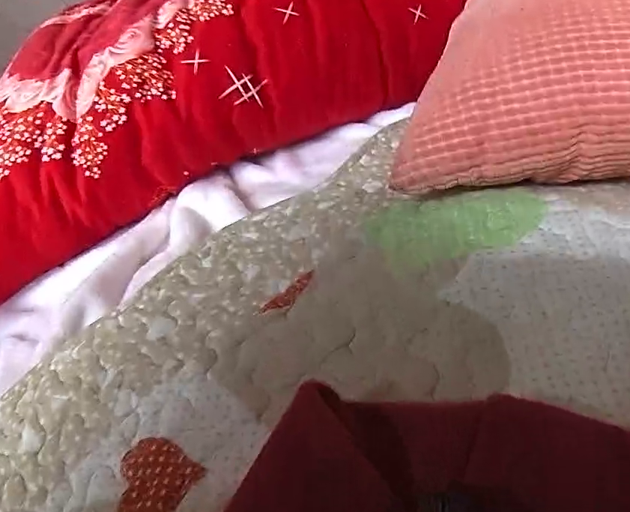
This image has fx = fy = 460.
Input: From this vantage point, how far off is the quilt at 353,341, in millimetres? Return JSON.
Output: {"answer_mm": 188}
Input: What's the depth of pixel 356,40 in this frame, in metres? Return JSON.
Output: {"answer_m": 0.386}
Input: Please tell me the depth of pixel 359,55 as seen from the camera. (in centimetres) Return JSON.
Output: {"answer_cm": 39.0}
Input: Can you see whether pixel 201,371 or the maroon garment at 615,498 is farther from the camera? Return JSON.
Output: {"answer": "pixel 201,371"}
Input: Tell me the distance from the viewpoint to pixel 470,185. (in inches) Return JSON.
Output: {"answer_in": 9.8}
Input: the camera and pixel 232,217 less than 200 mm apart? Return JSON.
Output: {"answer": false}
